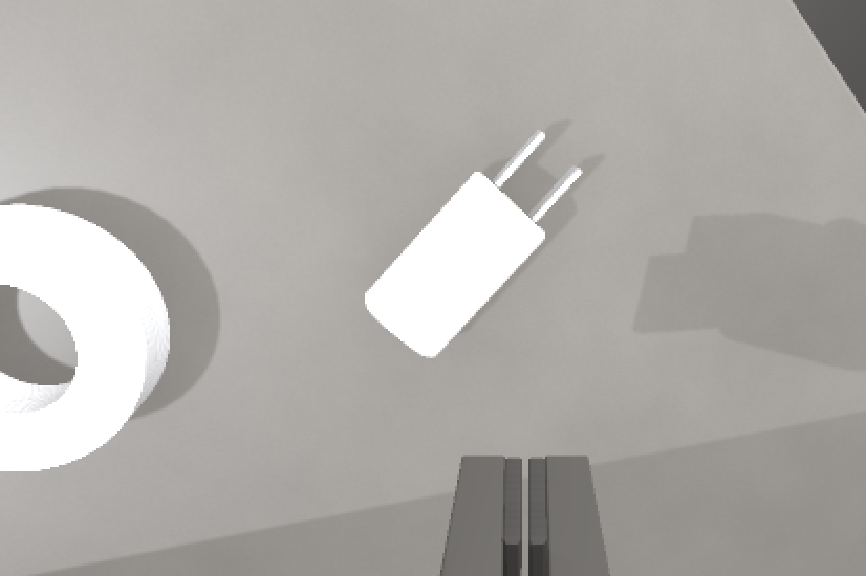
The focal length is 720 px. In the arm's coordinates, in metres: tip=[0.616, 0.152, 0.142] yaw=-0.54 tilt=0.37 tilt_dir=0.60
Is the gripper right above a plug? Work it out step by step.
Plug: pixel (460, 258)
Going straight down, the gripper lands at: (469, 308)
Offset right in the picture ≈ -0.004 m
Offset up in the picture ≈ 0.018 m
Picture right, in the arm's axes = (cos(yaw), sin(yaw)) = (cos(-0.54), sin(-0.54)) = (0.858, -0.514)
Picture up, in the arm's axes = (-sin(yaw), cos(yaw)) = (0.514, 0.858)
Move = offset right × picture right + offset up × picture up = -0.004 × (0.858, -0.514) + 0.018 × (0.514, 0.858) = (0.006, 0.017) m
New position = tip + move = (0.616, 0.152) + (0.006, 0.017) = (0.622, 0.169) m
Length of the move = √(0.006² + 0.017²) = 0.018 m
Lined up (within 0.02 m)? 0.018 < 0.02, so yes
